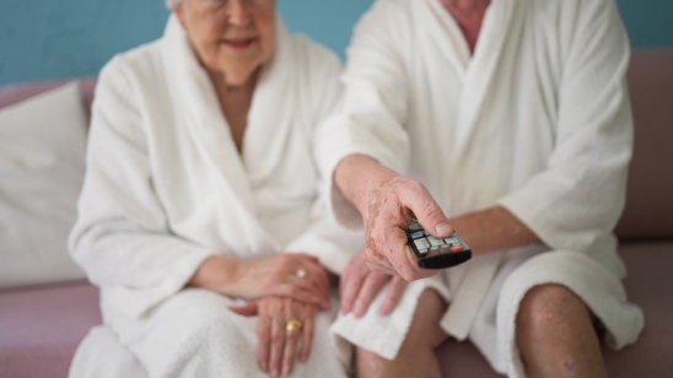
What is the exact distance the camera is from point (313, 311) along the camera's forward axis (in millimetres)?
1272

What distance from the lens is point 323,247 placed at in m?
1.38

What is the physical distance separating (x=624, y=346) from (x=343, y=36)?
4.03 ft

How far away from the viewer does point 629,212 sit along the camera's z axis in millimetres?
1713

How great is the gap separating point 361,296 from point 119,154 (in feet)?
1.99

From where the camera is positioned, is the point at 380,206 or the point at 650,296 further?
the point at 650,296

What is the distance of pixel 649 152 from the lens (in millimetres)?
1698

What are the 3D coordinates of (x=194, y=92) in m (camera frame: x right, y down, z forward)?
(-0.31, -0.21, 1.45)

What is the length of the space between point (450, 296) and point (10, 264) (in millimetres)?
1071

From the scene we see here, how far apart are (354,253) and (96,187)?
57 cm

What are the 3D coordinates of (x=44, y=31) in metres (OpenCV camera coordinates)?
(-0.92, -0.50, 2.08)

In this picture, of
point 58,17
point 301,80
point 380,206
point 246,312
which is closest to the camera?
point 380,206

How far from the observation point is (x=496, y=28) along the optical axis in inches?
54.2

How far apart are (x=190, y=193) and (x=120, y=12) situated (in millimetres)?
886

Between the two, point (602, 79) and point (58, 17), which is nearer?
point (602, 79)

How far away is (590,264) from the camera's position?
125cm

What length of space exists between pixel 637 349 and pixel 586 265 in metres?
0.17

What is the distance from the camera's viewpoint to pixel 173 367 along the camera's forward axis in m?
1.14

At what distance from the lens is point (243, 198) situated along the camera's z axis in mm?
1440

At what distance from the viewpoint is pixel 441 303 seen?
1.31m

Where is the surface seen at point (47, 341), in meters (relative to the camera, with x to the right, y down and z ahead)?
(-0.60, 0.32, 1.37)

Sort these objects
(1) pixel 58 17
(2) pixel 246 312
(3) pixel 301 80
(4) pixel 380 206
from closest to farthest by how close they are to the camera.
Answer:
(4) pixel 380 206, (2) pixel 246 312, (3) pixel 301 80, (1) pixel 58 17

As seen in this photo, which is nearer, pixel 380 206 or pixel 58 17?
pixel 380 206
